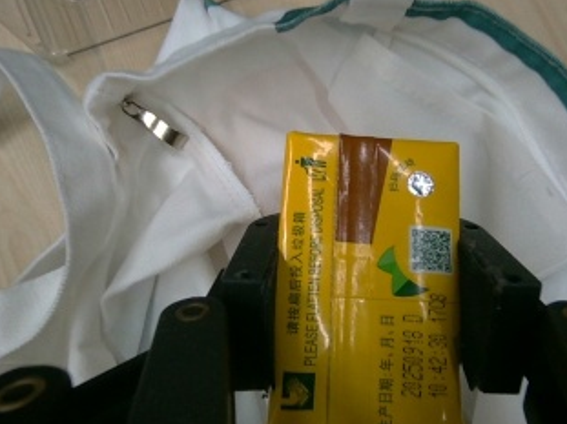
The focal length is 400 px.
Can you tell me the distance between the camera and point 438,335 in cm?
6.5

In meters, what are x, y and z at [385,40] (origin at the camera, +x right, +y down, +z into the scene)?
(0.047, -0.079, 0.179)

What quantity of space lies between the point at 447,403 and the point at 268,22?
15.0 cm

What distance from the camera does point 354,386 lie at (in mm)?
65

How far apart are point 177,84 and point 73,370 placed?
0.448 feet

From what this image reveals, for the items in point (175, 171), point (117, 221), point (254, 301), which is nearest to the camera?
point (254, 301)

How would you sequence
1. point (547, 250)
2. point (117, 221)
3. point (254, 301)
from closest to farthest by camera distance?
point (254, 301)
point (547, 250)
point (117, 221)

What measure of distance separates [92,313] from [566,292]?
202 mm

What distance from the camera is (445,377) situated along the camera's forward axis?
6.4cm

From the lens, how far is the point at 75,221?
0.506 feet

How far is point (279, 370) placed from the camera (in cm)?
6.8

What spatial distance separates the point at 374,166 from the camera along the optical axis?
0.237ft

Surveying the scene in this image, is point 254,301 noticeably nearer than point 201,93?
Yes

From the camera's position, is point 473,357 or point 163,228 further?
point 163,228

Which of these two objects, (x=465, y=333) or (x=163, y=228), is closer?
(x=465, y=333)

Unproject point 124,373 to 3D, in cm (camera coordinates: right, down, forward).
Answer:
(-2.5, 2.6, 6.5)

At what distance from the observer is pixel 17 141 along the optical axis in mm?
228

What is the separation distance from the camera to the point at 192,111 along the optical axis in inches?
8.12

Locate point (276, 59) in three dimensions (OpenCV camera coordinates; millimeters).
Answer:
(-3, -80, 209)

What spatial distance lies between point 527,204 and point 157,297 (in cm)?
17.5

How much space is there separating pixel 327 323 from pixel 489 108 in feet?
0.515

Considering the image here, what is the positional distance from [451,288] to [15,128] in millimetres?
245

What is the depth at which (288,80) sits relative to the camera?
0.698ft
